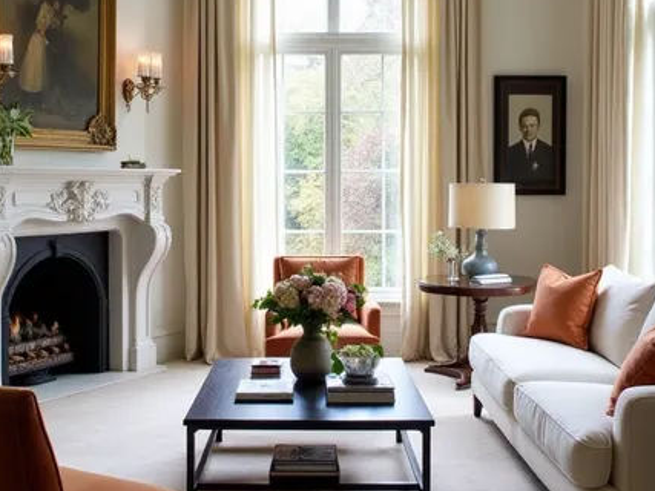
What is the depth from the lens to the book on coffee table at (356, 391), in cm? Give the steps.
Edge pixels: (326, 391), (394, 391)
Physical size across the view ≈ 30.1 cm
Size in the image = 394 − 326 = 68 px
Focal length ≈ 870 px
Distance = focal length × physical size / size in the image = 870 × 30.1 / 68 = 385.1 cm
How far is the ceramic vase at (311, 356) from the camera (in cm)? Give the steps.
Edge pixels: (312, 333), (312, 385)
Physical size across the view ≈ 24.2 cm
Size in the image = 385 − 333 = 52 px
Distance = focal length × physical size / size in the image = 870 × 24.2 / 52 = 404.9 cm
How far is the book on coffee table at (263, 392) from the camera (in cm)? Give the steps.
Edge pixels: (236, 391), (293, 391)
Physical size across the view ≈ 25.8 cm
Size in the image = 293 − 236 = 57 px
Distance = focal length × physical size / size in the image = 870 × 25.8 / 57 = 393.8 cm
